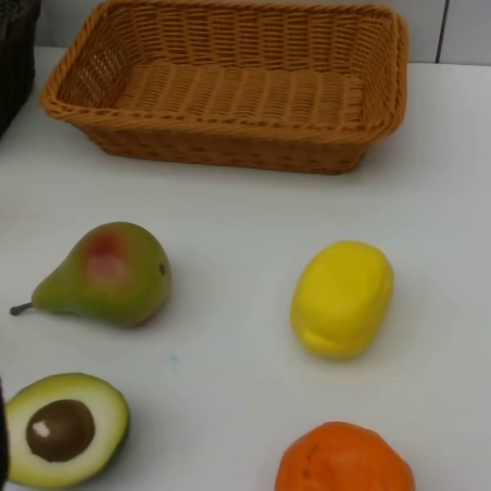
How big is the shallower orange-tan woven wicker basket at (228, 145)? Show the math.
Real size: about 29.6 cm
Edges: (49, 76), (407, 92)
Size in the image = sqrt((407 - 49)^2 + (92 - 76)^2) = 358 px
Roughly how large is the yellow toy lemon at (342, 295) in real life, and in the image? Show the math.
Real size: about 7.8 cm
Edges: (322, 356), (360, 242)
Size in the image = sqrt((360 - 322)^2 + (356 - 242)^2) = 120 px
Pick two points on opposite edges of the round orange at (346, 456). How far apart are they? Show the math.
Real size: about 6.1 cm
Edges: (282, 456), (400, 456)
Size in the image = 400 - 282 = 118 px
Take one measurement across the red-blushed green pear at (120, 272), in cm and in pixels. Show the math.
Real size: about 7.6 cm
Edges: (61, 262), (170, 282)
Size in the image = sqrt((170 - 61)^2 + (282 - 262)^2) = 111 px
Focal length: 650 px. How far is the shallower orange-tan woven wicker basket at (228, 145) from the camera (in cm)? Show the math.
Depth = focal length * real size / size in the image = 650 * 29.6 / 358 = 53.7 cm
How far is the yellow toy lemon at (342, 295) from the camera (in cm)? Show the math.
Depth = focal length * real size / size in the image = 650 * 7.8 / 120 = 42.2 cm
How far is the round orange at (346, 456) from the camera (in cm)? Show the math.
Depth = focal length * real size / size in the image = 650 * 6.1 / 118 = 33.6 cm
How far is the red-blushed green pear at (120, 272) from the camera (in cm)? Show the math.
Depth = focal length * real size / size in the image = 650 * 7.6 / 111 = 44.5 cm
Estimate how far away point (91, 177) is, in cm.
57.8
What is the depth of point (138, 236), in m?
0.45
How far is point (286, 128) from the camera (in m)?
0.49
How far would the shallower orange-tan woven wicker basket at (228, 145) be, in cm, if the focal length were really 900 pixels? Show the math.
Depth = focal length * real size / size in the image = 900 * 29.6 / 358 = 74.4 cm
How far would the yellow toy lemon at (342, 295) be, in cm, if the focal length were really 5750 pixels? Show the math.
Depth = focal length * real size / size in the image = 5750 * 7.8 / 120 = 373.8 cm
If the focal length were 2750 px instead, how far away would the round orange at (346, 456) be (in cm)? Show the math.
Depth = focal length * real size / size in the image = 2750 * 6.1 / 118 = 142.2 cm
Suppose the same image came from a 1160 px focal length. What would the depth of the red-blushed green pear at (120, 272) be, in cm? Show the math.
Depth = focal length * real size / size in the image = 1160 * 7.6 / 111 = 79.4 cm
